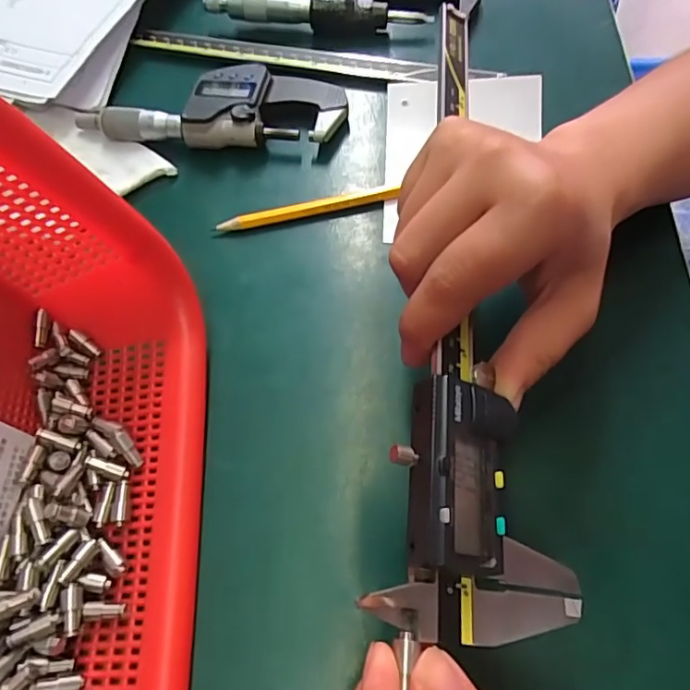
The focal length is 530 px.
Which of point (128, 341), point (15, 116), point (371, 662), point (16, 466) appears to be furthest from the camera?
point (128, 341)

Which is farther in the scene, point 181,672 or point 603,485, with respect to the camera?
point 603,485

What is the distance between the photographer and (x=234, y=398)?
0.253 m

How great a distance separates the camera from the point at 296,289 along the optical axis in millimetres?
282

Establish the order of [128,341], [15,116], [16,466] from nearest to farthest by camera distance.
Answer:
[15,116] < [16,466] < [128,341]

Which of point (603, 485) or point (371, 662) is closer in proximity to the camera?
point (371, 662)

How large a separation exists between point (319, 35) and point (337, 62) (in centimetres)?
3.8

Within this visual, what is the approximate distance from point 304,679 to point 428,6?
395mm

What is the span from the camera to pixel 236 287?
0.933 ft

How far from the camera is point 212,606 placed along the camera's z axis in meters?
0.217

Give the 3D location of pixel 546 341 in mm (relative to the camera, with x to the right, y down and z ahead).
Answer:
(73, -1, 190)

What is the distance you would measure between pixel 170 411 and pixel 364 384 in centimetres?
9.0

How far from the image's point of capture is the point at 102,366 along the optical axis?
257mm

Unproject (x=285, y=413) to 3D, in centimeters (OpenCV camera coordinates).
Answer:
(-2.8, 3.2, 25.1)

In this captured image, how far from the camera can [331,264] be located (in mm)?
286

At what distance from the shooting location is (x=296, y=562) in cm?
22.4

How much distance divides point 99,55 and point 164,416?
0.243 m

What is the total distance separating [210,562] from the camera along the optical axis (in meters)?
0.223

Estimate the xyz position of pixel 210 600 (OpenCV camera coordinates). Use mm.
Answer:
(-55, 104, 218)

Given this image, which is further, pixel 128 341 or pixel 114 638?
pixel 128 341

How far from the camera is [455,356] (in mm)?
189

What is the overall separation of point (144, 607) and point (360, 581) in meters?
0.087
